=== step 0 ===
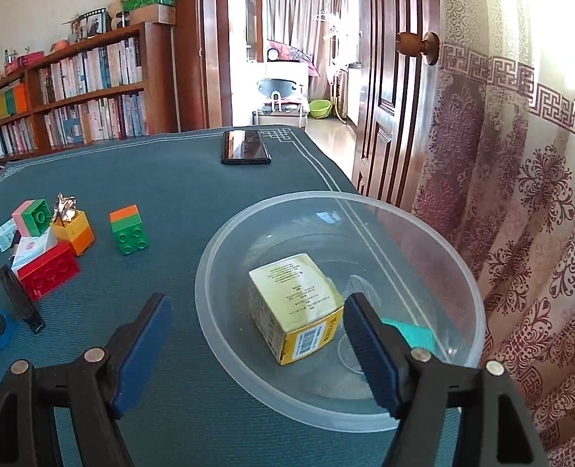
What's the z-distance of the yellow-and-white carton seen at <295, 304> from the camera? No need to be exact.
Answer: around 6 in
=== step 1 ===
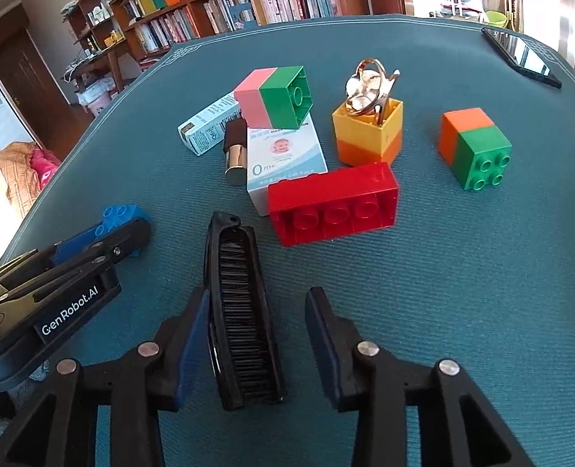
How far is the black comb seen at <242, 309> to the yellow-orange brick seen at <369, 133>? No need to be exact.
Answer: around 4 in
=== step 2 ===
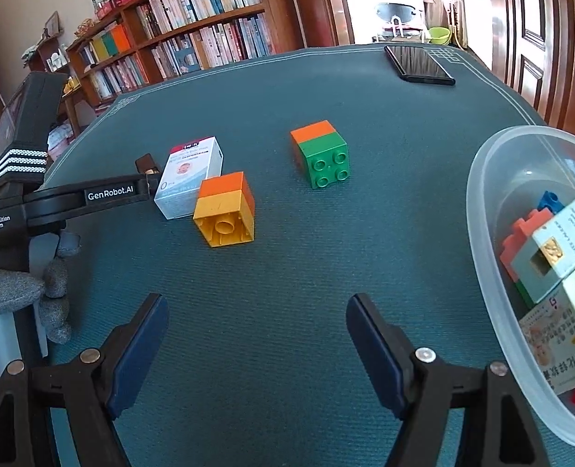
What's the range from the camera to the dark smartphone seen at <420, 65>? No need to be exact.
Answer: around 13 in
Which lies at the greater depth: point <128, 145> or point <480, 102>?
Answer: point <128, 145>
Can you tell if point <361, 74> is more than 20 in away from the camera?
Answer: no
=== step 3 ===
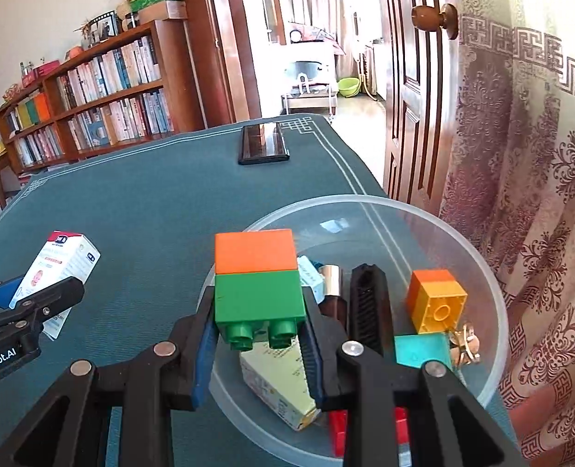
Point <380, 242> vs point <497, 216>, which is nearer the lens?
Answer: point <380, 242>
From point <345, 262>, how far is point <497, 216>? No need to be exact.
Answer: around 13 in
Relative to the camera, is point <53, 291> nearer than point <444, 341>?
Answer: yes
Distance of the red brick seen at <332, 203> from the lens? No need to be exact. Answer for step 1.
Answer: around 5 in
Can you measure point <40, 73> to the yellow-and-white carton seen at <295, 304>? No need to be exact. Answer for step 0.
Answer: around 68 in
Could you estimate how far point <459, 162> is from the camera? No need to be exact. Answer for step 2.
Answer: around 8 in
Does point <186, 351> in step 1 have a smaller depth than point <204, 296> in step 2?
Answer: yes
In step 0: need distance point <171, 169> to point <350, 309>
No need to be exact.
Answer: around 15 in
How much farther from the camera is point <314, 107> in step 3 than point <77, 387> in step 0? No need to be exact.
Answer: 123 in
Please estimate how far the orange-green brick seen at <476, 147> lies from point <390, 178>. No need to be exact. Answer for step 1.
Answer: around 2 in
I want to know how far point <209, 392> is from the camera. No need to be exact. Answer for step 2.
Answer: around 5 in
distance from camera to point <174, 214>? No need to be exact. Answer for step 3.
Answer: around 13 in
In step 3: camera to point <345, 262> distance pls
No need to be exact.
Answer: around 10 in
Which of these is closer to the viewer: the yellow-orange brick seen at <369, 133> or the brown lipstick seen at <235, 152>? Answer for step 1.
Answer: the yellow-orange brick
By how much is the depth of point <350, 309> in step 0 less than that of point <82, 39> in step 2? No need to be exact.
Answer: 41 in
